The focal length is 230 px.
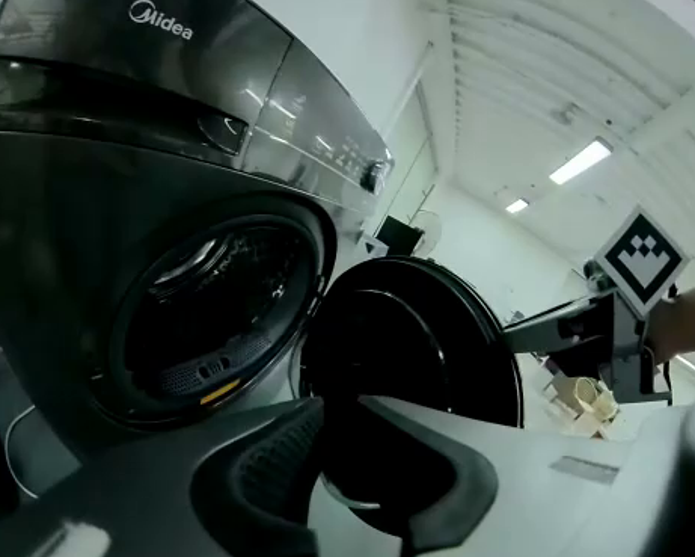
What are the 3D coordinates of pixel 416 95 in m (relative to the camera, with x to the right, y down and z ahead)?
(0.789, -2.068, 2.136)

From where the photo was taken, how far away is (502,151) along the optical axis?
293.4 cm

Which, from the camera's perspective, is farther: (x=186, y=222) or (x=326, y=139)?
(x=326, y=139)

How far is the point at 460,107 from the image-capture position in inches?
102.30

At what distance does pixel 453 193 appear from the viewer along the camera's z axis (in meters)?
5.191

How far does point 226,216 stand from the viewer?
20.8cm

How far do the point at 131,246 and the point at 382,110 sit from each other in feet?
6.601

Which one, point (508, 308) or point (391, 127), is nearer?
point (391, 127)

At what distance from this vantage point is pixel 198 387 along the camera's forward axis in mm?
359

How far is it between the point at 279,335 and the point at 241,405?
20.0 centimetres

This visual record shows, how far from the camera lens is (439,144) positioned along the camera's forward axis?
3.673 meters

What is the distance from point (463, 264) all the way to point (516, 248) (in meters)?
1.270

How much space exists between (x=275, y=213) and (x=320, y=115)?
123 mm

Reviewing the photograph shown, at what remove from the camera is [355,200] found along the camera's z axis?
39.4 centimetres

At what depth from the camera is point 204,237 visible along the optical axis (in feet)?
0.661

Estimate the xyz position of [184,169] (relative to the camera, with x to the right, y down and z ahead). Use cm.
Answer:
(-12.5, -8.5, 14.4)

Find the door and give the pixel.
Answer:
[410, 340]

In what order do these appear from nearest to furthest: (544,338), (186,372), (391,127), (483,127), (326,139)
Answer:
(544,338)
(326,139)
(186,372)
(391,127)
(483,127)
